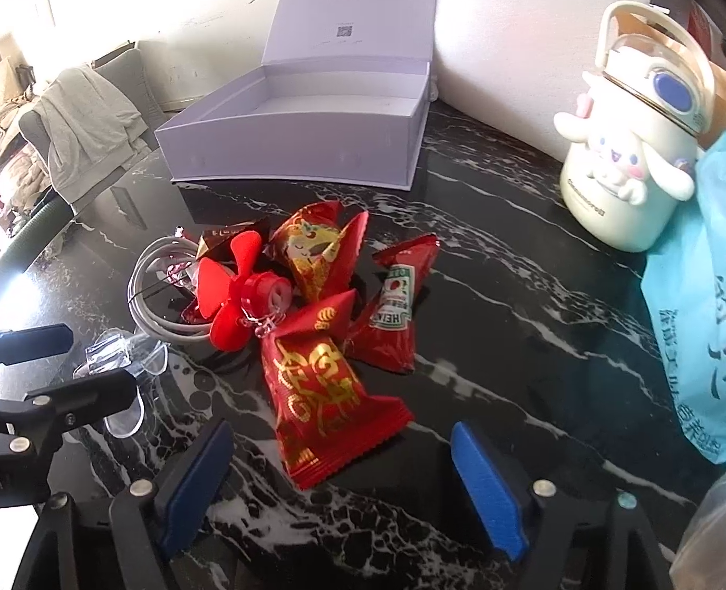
Verify: the point at x=415, y=154 has smaller depth from the camera than the point at x=465, y=367. Yes or no? Answer: No
quick q: the point at x=123, y=183 farther from cam than the point at x=209, y=410? Yes or no? Answer: Yes
please estimate depth for the point at x=327, y=481
[millimetres] Answer: Around 113 mm
farther from camera: the point at x=516, y=147 than the point at x=472, y=255? Yes or no? Answer: Yes
How far apart are the point at x=327, y=481 and the point at x=516, y=147 in real space, point to point? [millimetres] Answer: Around 336 mm
